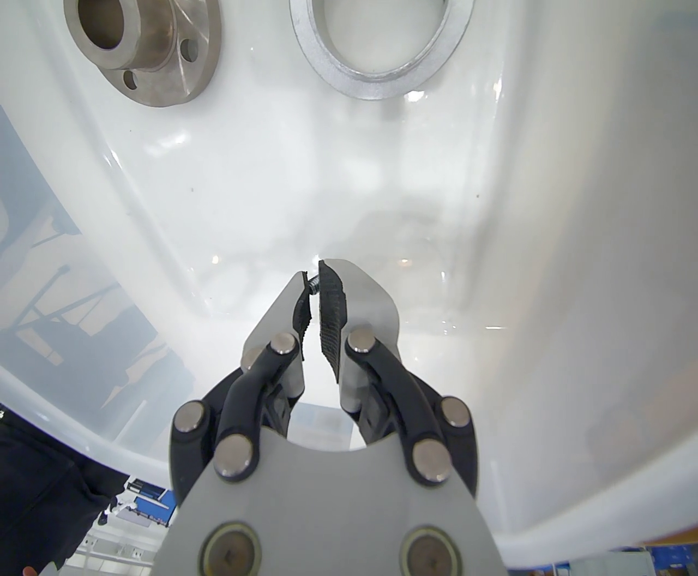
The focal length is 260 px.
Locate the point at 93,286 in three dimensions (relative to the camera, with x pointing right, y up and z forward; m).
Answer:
(-0.190, -0.004, 0.203)

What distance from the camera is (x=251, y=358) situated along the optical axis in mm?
83

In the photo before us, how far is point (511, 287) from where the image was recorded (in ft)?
0.42

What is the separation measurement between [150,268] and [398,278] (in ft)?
0.53

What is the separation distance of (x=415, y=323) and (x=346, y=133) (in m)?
0.11

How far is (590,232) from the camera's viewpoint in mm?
96

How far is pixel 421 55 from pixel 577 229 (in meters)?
0.09

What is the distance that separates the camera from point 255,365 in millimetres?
79

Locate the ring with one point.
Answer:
[376,88]

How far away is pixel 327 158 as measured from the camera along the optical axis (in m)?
0.11

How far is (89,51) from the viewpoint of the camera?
7.5cm

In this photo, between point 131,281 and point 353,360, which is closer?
point 353,360

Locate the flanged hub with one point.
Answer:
[162, 82]

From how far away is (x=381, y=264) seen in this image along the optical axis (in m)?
0.14

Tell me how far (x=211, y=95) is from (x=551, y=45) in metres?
0.12

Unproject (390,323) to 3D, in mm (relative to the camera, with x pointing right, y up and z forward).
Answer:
(20, -16, 96)

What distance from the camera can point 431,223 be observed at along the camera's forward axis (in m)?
0.12

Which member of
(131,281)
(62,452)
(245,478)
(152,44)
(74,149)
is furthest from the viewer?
(62,452)

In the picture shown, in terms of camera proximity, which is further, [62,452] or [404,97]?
[62,452]
